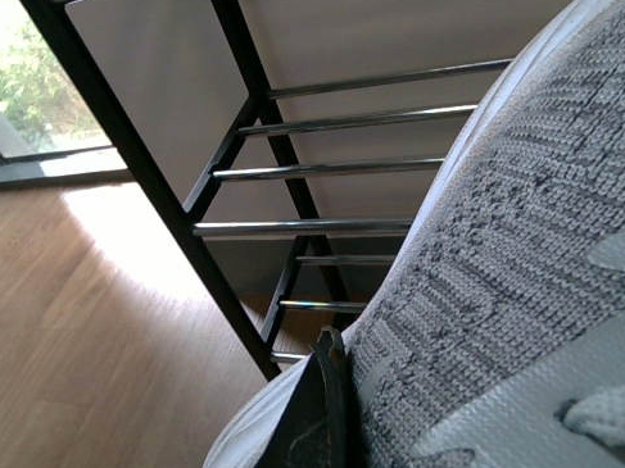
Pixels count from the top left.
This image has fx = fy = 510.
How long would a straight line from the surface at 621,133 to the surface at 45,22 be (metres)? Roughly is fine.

0.28 m.

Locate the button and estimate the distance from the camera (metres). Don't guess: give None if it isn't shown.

None

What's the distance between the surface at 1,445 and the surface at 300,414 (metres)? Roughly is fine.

0.94 m.

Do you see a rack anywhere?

Yes.

